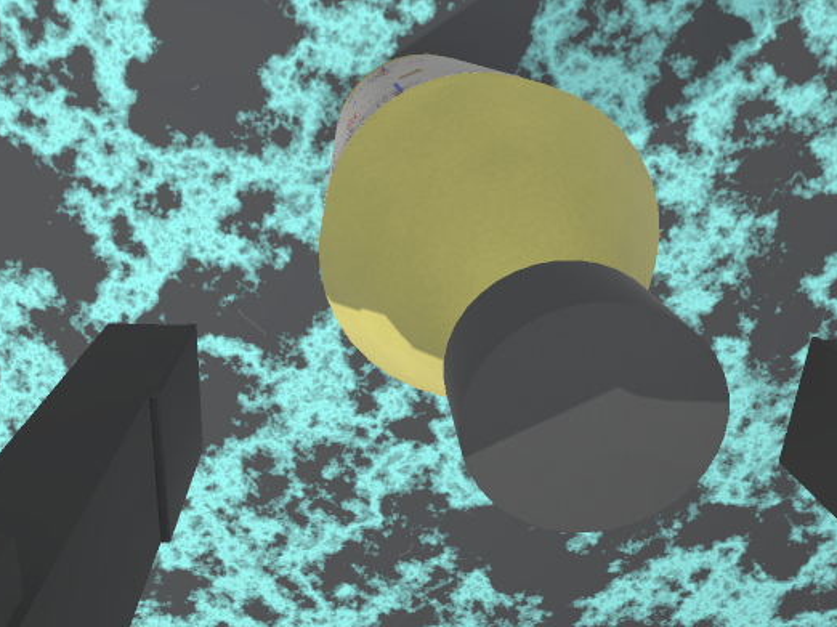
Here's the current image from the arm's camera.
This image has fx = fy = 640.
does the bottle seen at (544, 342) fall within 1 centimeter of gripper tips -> no
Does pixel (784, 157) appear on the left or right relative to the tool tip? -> right
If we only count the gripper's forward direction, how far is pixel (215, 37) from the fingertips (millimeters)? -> 170 millimeters
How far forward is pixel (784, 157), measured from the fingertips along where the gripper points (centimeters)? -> 16.8 centimeters
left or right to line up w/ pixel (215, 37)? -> left
